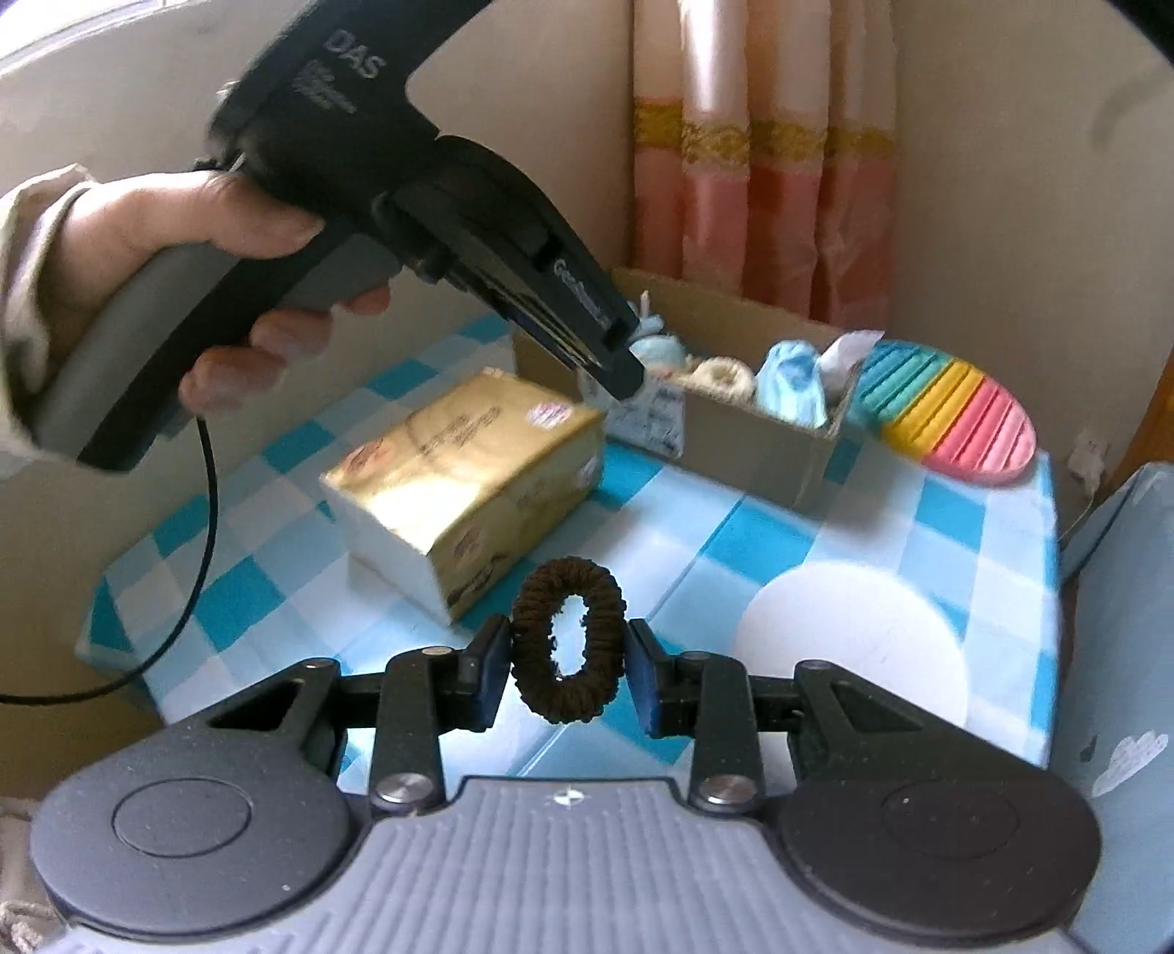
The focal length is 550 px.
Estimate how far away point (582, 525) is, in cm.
32.2
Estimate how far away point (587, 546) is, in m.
0.31
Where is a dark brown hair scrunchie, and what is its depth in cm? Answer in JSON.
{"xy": [577, 697], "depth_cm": 13.6}
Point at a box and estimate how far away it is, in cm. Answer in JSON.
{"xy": [458, 492], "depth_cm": 25.7}
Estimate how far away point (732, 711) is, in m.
0.08
